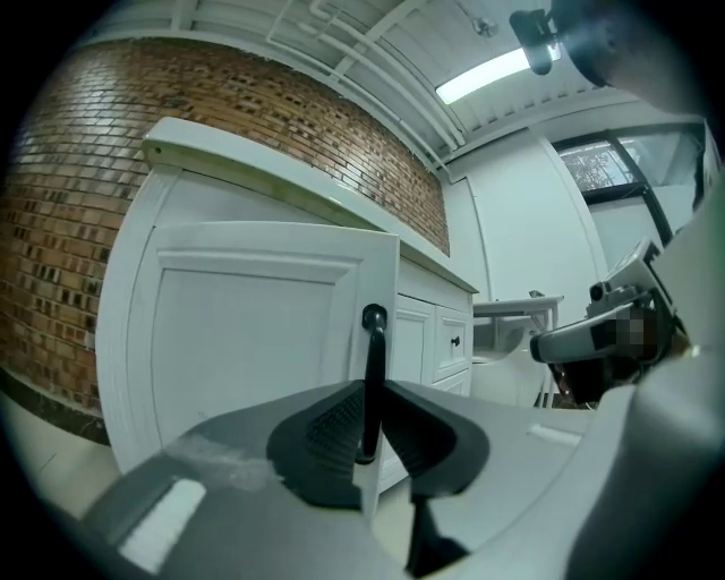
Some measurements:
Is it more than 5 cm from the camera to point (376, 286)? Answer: Yes
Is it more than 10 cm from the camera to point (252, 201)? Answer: Yes
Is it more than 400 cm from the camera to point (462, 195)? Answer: No
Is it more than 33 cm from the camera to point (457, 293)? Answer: Yes
